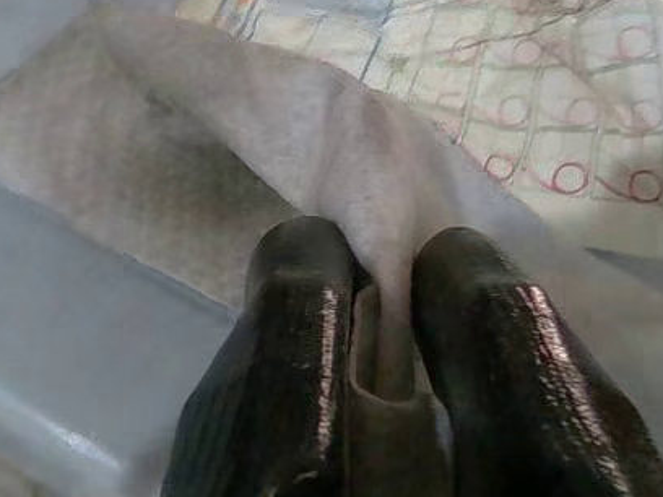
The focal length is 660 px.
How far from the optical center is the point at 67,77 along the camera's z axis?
12.0cm

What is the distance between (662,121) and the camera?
134 mm

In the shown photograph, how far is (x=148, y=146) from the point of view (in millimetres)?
124

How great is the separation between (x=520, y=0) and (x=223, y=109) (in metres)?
0.08

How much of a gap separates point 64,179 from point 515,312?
86mm

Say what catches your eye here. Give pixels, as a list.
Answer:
- thin white tissue sheet (220, 148)

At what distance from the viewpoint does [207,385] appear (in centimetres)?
6.6

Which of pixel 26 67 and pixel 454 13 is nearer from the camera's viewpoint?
pixel 26 67

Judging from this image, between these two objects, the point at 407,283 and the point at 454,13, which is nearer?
the point at 407,283

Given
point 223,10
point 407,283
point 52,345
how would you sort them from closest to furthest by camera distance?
point 407,283
point 52,345
point 223,10

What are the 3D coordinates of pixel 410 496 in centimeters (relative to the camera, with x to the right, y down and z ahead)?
(0.8, 2.6, 7.2)

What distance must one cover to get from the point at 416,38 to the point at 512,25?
0.074 feet

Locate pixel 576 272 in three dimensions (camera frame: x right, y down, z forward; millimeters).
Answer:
(45, 4, 122)

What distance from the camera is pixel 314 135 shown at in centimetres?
10.6

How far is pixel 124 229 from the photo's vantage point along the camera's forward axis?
117 millimetres

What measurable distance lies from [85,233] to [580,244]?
92 millimetres

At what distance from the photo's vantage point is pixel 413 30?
0.508ft

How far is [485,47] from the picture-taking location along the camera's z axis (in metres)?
0.15
